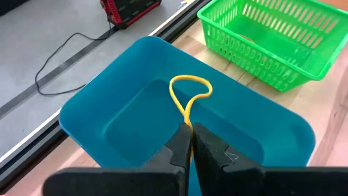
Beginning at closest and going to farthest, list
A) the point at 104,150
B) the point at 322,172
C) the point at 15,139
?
the point at 322,172
the point at 104,150
the point at 15,139

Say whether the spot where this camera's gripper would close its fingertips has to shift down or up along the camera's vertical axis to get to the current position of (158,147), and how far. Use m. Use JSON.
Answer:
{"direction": "down", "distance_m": 0.035}

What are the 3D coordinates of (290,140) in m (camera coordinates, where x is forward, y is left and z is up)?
(0.151, -0.099, -0.036)

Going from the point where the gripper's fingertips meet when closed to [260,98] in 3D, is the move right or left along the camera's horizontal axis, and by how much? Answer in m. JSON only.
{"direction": "right", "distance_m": 0.064}

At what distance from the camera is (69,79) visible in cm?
130.0

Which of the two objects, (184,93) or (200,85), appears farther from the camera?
(184,93)

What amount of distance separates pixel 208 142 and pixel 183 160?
0.019 meters

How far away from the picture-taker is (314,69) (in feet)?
0.630

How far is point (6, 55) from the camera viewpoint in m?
1.462

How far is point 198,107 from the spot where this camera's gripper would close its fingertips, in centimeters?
11.0

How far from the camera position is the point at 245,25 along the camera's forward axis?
0.901 feet

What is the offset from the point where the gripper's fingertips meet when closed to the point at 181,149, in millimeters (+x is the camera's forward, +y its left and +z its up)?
(-39, 8, -1)

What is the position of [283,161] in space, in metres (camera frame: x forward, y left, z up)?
(0.152, -0.094, -0.054)

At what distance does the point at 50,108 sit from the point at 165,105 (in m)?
1.295

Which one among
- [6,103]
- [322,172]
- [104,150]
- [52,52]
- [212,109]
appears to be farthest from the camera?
[52,52]

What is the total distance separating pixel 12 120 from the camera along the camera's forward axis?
3.857 ft

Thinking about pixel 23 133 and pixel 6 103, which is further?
pixel 6 103

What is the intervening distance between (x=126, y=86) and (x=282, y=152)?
0.576ft

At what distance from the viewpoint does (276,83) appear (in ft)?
0.697

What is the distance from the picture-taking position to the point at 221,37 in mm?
215

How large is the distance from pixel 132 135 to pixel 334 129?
23.1 cm

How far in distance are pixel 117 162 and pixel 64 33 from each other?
1750 millimetres

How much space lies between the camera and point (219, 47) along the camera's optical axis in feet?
0.778

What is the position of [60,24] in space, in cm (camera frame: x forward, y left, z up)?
(159.3, 105.1, 68.9)

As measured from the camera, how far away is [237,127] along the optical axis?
7.95 inches

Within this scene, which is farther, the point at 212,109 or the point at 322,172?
the point at 212,109

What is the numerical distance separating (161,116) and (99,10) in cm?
179.8
